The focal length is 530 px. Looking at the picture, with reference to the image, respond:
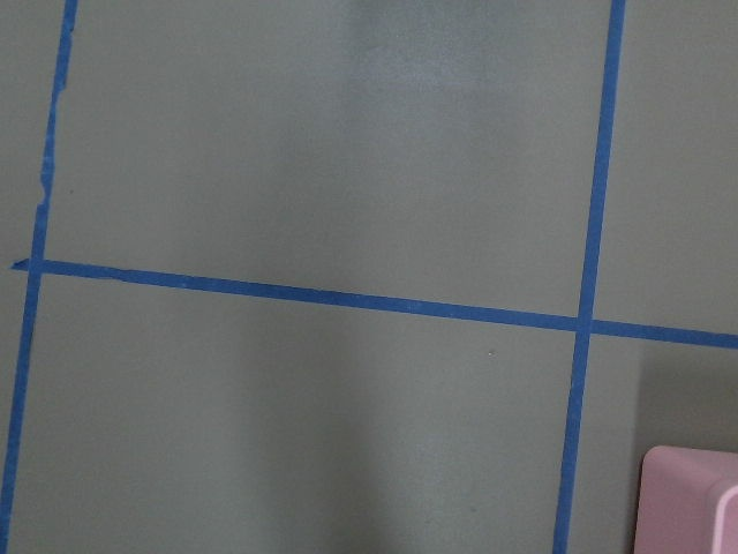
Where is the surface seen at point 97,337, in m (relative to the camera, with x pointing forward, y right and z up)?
(0.393, -0.201, -0.046)

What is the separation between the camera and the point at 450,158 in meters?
0.385

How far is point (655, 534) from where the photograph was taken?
33.9 cm

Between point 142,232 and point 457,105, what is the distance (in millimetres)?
248

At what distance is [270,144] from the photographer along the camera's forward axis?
390 millimetres

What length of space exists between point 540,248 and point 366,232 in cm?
12.5

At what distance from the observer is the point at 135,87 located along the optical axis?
39.4cm

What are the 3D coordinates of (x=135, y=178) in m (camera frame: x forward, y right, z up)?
(0.393, -0.173, 0.072)

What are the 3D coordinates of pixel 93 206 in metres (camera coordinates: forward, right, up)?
(0.394, -0.205, 0.051)

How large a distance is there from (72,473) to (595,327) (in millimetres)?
395

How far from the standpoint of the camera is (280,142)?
1.278ft

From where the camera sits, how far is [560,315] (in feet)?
1.246

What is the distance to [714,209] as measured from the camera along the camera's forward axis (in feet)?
1.235

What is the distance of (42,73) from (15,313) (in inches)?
7.10

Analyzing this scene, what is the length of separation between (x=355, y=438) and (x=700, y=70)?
36.0 cm

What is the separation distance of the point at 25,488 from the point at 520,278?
395mm

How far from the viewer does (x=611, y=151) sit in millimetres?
380

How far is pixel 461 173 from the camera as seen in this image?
15.12 inches
